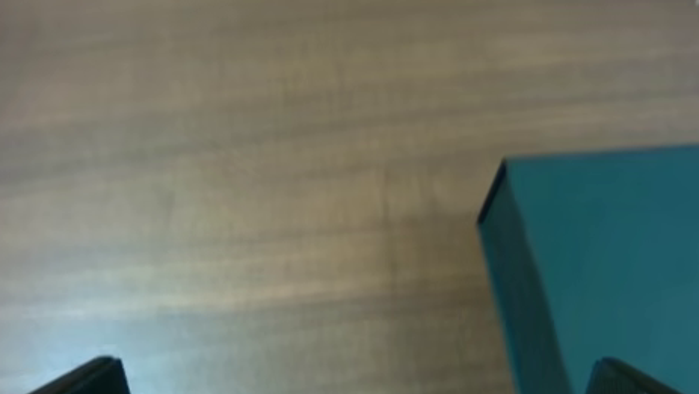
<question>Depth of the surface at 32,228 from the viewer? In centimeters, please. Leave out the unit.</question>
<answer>36.9</answer>
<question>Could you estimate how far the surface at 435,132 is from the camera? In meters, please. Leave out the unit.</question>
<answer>0.410</answer>
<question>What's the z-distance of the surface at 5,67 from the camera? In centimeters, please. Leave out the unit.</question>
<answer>46.0</answer>
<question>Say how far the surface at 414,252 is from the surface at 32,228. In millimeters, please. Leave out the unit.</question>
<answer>285</answer>
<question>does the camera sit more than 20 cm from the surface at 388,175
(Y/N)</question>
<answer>Y</answer>
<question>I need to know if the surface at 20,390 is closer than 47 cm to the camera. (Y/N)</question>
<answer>Y</answer>
